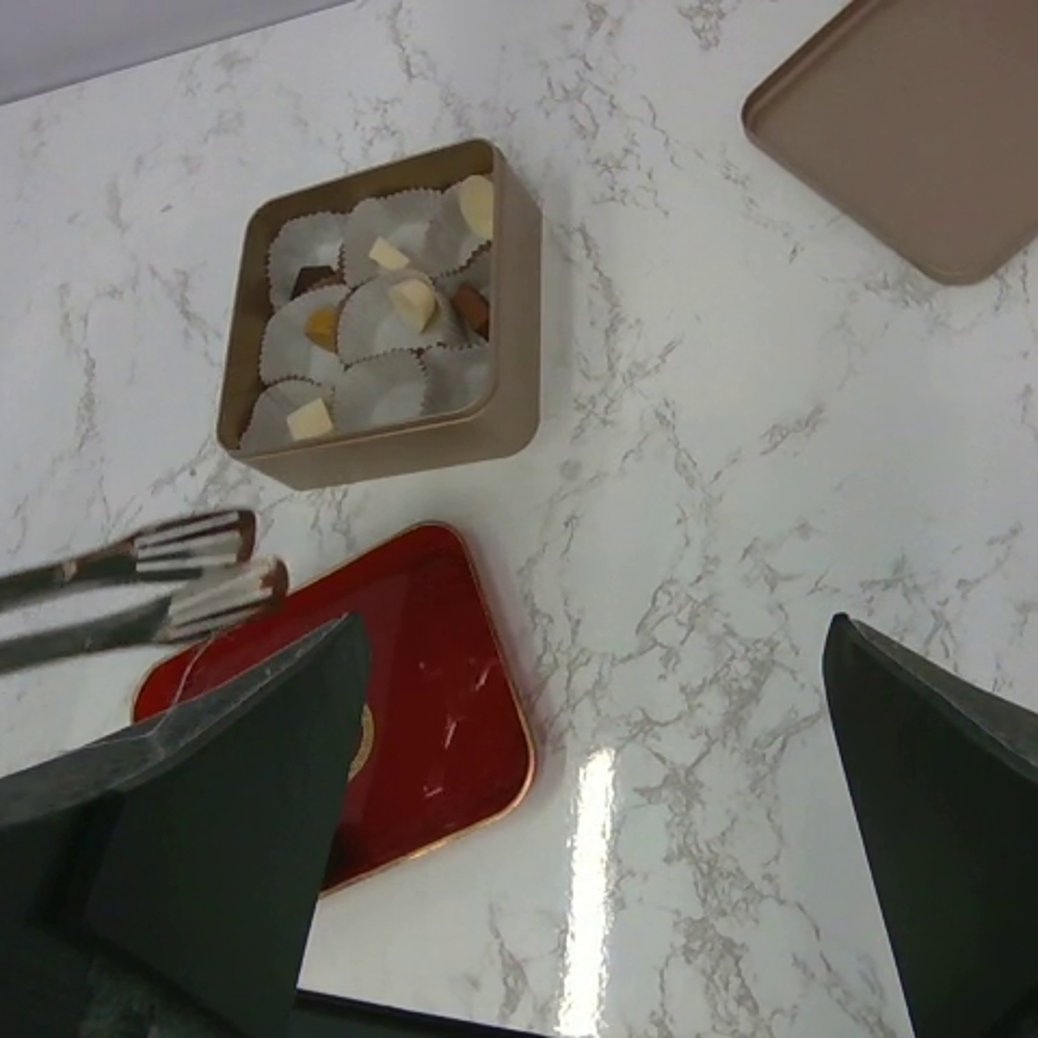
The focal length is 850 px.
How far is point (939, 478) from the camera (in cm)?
40.4
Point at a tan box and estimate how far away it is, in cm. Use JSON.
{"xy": [498, 427], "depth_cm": 46.3}
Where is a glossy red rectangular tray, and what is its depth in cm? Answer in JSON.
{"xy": [444, 757], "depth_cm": 44.4}
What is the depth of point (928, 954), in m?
0.10
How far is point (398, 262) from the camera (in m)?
0.54
